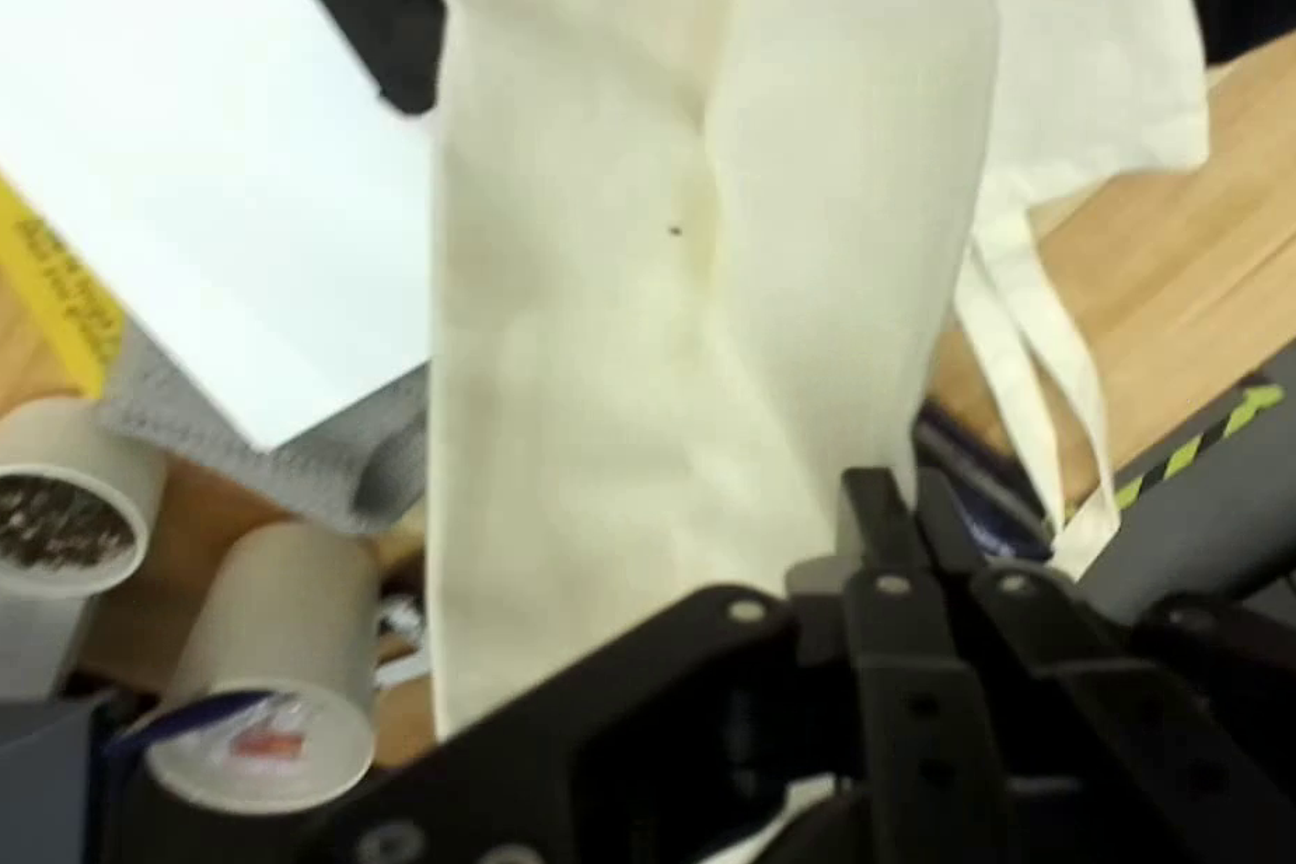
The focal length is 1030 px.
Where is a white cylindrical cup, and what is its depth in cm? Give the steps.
Position in the image: (283, 633)
Edge pixels: (188, 643), (372, 703)
Apparent span = sqrt((372 - 188)**2 + (703 - 643)**2) = 194 px
Real span ~ 8.8 cm
Distance = focal length * real span / apparent span = 1030 * 8.8 / 194 = 46.7 cm
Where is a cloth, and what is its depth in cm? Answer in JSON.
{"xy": [345, 476], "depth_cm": 46.9}
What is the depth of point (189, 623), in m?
0.574
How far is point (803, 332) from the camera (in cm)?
18.0
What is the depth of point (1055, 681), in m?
0.107
